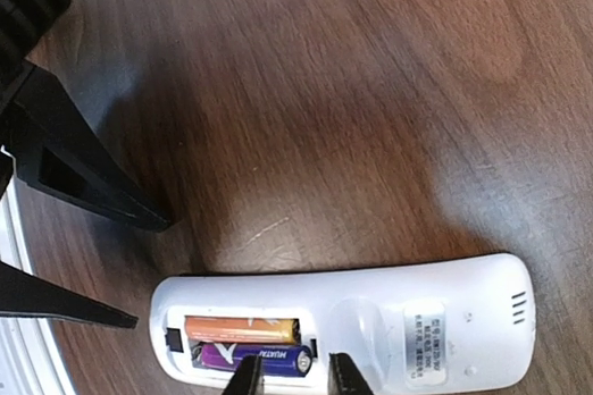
Operator: Does the orange-red battery seen at (207,329) sit on the left-hand side of the gripper in this picture?
1) No 2) Yes
Robot: 2) Yes
Operator: Suppose you drive the end effector forward by 2 centimetres. Would you still come up short of the orange-red battery seen at (207,329)?
1) Yes 2) No
Robot: 1) Yes
Operator: distance gripper fingertips→the purple battery seen at (290,361)?
1) 1.2 centimetres 2) 2.3 centimetres
Robot: 2) 2.3 centimetres
